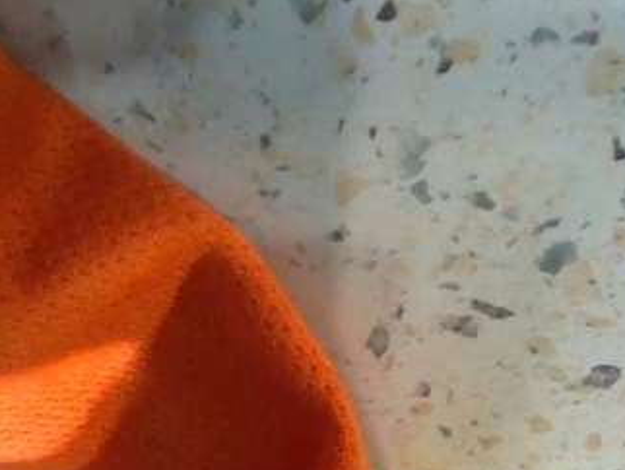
Looking through the camera, pixel x=278, y=121 is about 6.9 centimetres away.
The estimated distance from pixel x=253, y=255 to pixel x=305, y=463 is 2.5 centimetres.
From the viewpoint of this photo, pixel x=305, y=463 is 8.2 centimetres away.
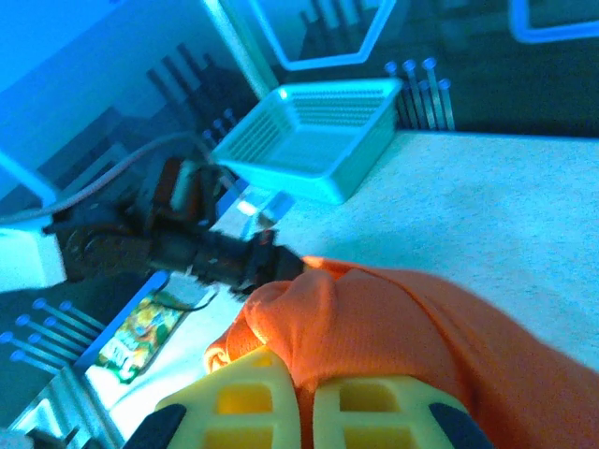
Looking through the camera, pixel x=493, y=72 is about 54.5 centimetres away.
The estimated distance from pixel x=102, y=424 to pixel x=212, y=291 is 26.6 centimetres.
From the viewpoint of this photo, pixel x=394, y=34 is 59.7 centimetres away.
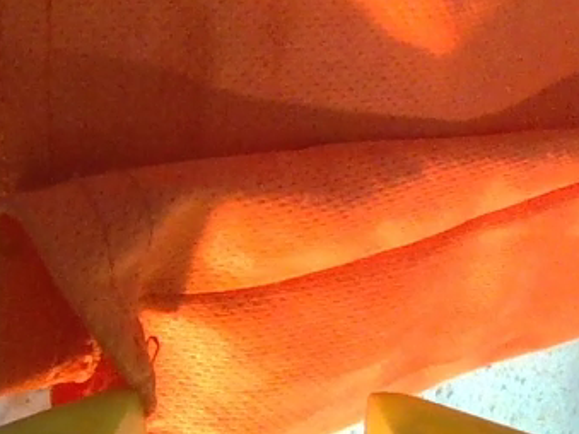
Looking through the camera, pixel x=479, y=82 is about 15.7 centimetres away.
The estimated distance from pixel x=335, y=41 to pixel x=335, y=296 is 4.9 centimetres.
From the viewpoint of this photo, pixel x=441, y=99 is 14.8 centimetres away.
